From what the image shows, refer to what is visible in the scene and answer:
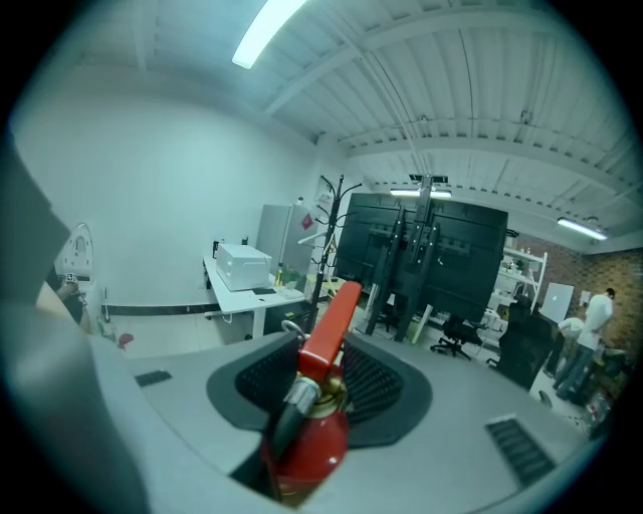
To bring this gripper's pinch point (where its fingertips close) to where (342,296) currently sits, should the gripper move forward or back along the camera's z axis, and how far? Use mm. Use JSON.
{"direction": "forward", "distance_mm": 36}

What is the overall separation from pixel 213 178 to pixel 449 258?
2.203m

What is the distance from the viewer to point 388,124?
5.066 ft

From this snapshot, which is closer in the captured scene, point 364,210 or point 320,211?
point 364,210

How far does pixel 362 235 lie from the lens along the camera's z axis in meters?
1.188

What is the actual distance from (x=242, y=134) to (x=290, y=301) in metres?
1.924

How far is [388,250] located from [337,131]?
2.123 metres

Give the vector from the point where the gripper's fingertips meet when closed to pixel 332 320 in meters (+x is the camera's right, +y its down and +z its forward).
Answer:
(0.017, 0.002, 0.014)

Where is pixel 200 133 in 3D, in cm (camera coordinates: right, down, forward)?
(-126.4, -128.5, 108.2)

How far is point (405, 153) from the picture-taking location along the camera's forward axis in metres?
1.758

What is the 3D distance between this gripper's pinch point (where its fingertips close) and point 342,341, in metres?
0.028

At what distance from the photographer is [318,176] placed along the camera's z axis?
2.132m

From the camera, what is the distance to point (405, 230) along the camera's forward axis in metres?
0.898

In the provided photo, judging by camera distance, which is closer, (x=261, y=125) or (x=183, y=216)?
(x=183, y=216)

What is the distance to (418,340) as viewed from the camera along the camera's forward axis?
6.425 feet

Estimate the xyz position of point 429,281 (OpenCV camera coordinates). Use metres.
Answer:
(0.687, 0.171, 0.826)

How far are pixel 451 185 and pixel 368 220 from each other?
2.837m

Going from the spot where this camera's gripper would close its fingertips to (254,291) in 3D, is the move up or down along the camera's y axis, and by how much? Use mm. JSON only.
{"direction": "down", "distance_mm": 216}

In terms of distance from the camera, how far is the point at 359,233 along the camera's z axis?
1210 mm

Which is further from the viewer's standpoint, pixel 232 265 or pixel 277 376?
pixel 232 265

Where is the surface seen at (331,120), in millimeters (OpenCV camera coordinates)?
(154, -1901, 1740)

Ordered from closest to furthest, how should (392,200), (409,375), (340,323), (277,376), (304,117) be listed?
1. (409,375)
2. (277,376)
3. (340,323)
4. (392,200)
5. (304,117)

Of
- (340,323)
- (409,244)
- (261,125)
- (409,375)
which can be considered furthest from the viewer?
(261,125)

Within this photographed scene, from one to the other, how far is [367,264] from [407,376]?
1135mm

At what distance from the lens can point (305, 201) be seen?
2.183 m

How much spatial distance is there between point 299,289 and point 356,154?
2354 millimetres

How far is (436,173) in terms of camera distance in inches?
86.10
